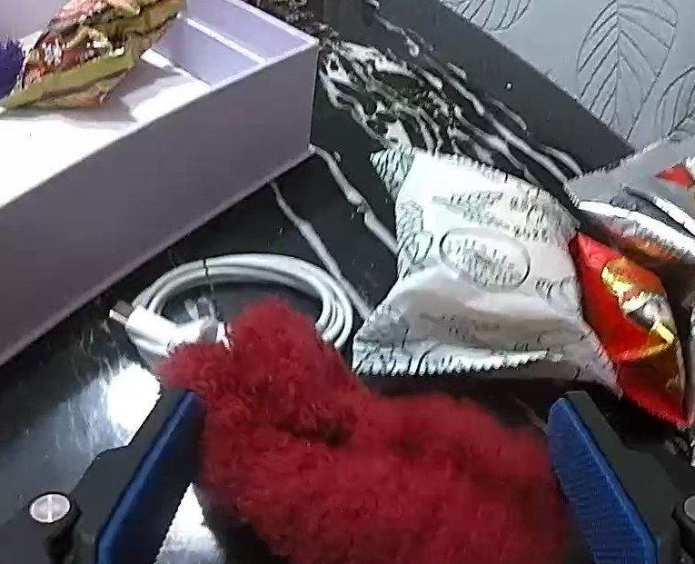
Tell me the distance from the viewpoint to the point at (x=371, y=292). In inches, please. 8 inches
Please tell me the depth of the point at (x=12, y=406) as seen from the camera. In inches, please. 6 inches
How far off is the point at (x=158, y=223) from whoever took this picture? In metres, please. 0.20 metres
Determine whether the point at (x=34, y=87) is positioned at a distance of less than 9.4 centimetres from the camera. No
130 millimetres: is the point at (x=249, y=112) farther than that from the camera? Yes
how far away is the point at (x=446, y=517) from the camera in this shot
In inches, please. 4 inches
